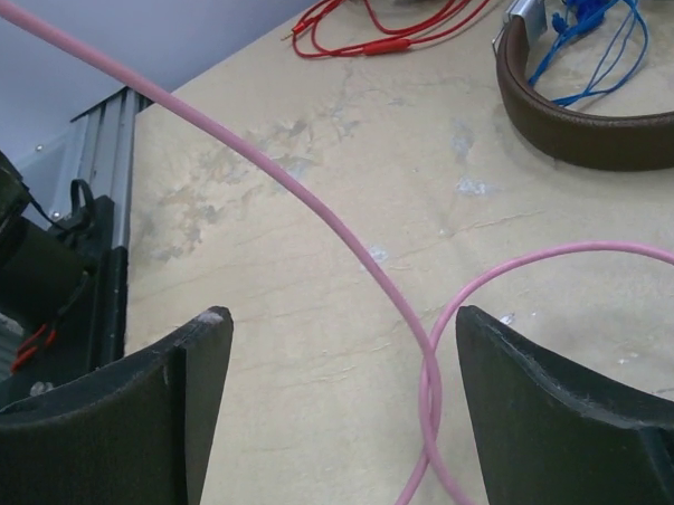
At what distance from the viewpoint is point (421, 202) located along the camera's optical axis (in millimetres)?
288

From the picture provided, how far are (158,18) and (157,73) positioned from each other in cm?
6.2

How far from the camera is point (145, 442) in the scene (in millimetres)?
87

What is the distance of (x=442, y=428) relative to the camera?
0.209 metres

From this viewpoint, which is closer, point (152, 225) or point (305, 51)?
point (152, 225)

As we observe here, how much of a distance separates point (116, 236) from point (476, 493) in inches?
13.36

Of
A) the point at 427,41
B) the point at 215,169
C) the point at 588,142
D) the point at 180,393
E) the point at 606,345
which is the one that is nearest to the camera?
the point at 180,393

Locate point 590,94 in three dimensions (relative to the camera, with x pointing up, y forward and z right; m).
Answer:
(0.090, 0.274, 0.145)

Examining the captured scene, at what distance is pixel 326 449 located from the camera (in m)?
0.227

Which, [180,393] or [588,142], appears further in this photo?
[588,142]

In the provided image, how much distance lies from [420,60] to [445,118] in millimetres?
74

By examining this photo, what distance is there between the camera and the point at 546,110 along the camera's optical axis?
24.5cm

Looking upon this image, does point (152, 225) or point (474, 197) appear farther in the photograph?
point (152, 225)

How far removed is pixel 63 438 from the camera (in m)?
0.062

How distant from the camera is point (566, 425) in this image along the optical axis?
0.074m

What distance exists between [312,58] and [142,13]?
0.712 feet

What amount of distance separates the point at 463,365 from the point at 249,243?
22.1 centimetres

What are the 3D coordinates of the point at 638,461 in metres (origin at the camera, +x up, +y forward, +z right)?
(-0.025, 0.056, 0.036)

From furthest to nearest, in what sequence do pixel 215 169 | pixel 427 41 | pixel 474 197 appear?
pixel 215 169 > pixel 427 41 > pixel 474 197

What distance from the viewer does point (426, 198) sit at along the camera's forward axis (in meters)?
0.288

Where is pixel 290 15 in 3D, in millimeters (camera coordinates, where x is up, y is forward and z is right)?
(265, 549, -52)

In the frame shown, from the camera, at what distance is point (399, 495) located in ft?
0.661

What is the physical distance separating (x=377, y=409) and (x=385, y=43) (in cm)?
28.9
